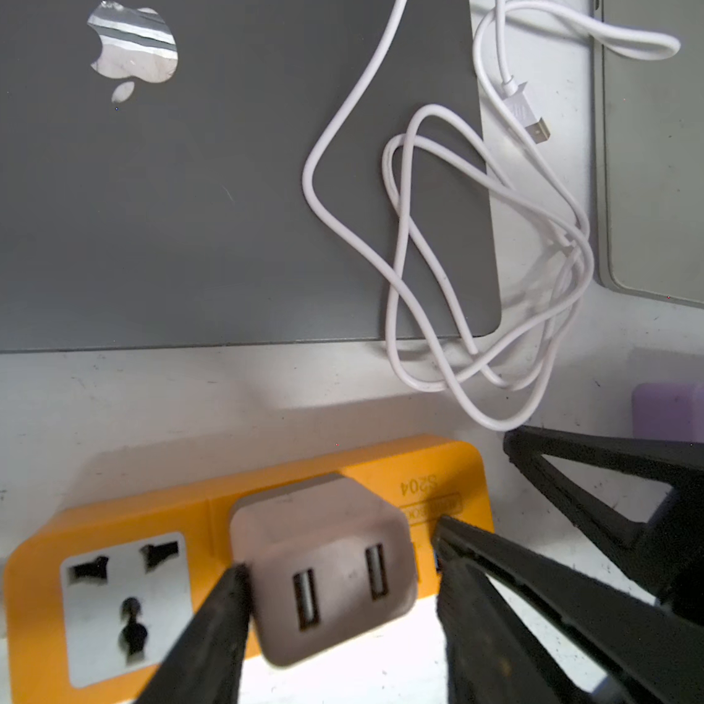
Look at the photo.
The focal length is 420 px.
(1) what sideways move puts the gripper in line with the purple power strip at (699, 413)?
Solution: 0.172 metres to the right.
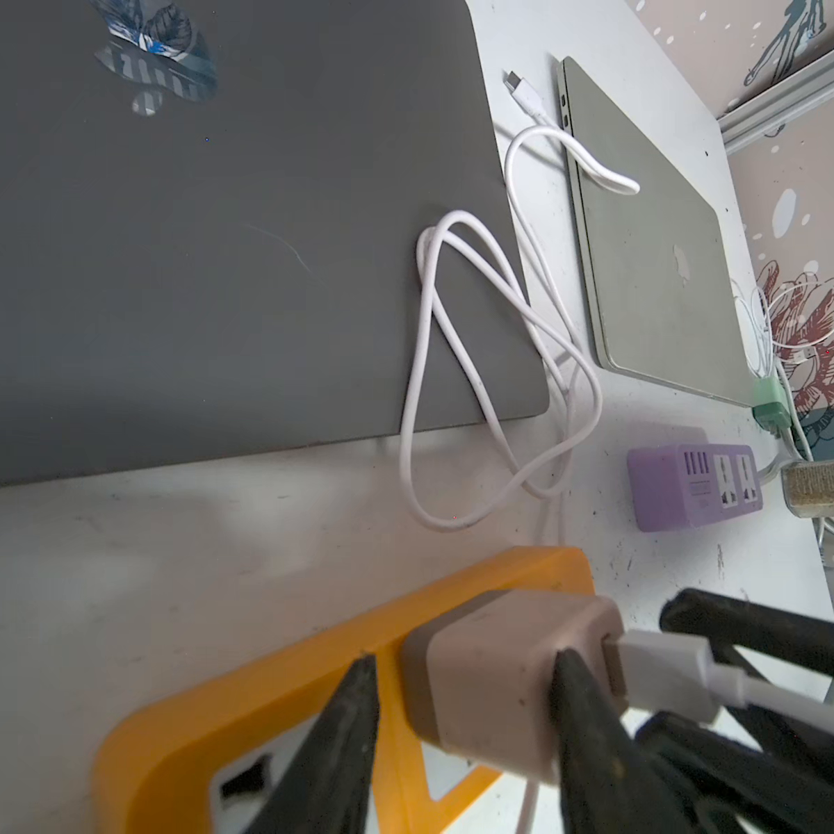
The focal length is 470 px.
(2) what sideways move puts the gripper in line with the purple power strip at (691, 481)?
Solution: 0.140 metres to the right.
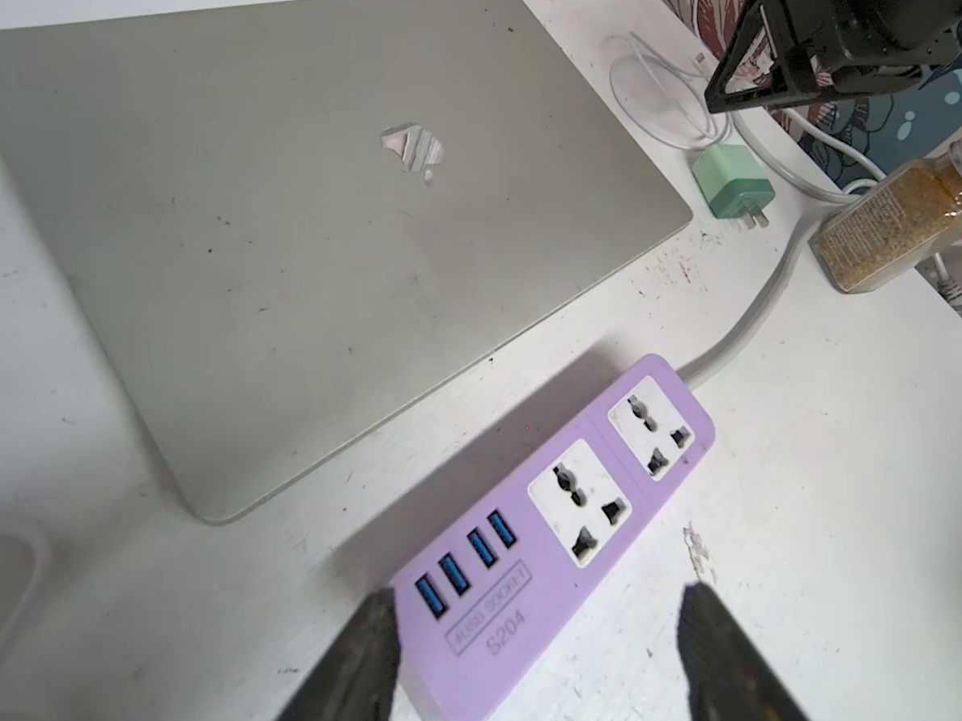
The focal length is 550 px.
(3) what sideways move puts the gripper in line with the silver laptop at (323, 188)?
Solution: 0.095 metres to the left.
